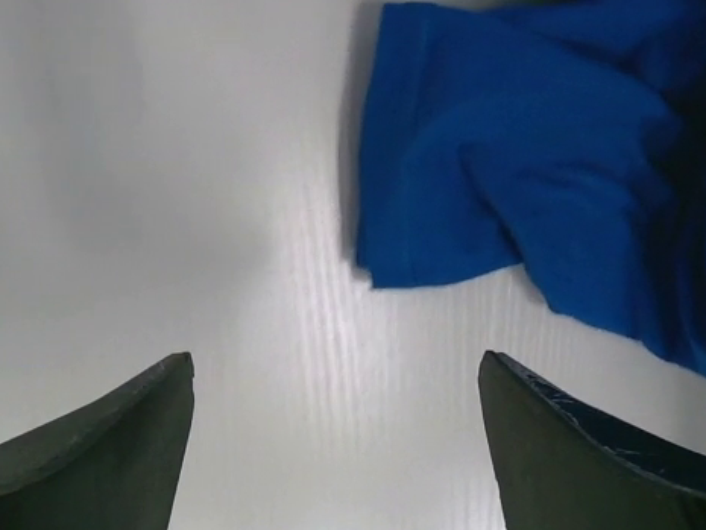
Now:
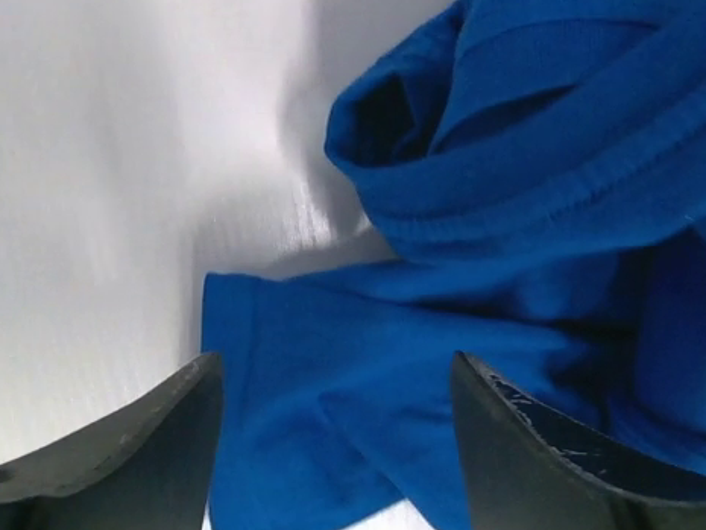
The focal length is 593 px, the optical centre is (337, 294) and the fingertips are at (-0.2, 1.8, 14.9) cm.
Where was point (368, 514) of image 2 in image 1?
[488, 270]
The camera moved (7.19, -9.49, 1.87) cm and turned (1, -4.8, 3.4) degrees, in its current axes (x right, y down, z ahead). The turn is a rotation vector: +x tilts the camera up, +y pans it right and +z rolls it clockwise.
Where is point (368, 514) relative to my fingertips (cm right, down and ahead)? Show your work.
Same point in image 1: (488, 270)
Lens distortion: small
Corrected for the turn = (488, 270) rotated by (-1, 4.8, -3.4) degrees = (541, 269)
Shift in y = 269 - 514 = -245 px
Pixels from centre = 269 - 294 = -25 px
Depth = (focal length * move down - pixels from centre * move ahead) / shift = (593 * (-9.49) - (-25) * 1.87) / (-245) = (-5627.57 - (-46.75)) / (-245) = -5580.82 / (-245) = 22.8 cm
Right of the camera = (x - centre x) * depth / focal length = (368 - 337) * 22.8 / 593 = 1.2 cm
Down from the camera = (y - centre y) * depth / focal length = (514 - 294) * 22.8 / 593 = 8.5 cm
Offset = (right, down, depth) - fingertips = (1.2, 8.5, 22.8) - (-0.2, 1.8, 14.9) = (1.4, 6.7, 7.9) cm
Is that point where the fingertips would close? no
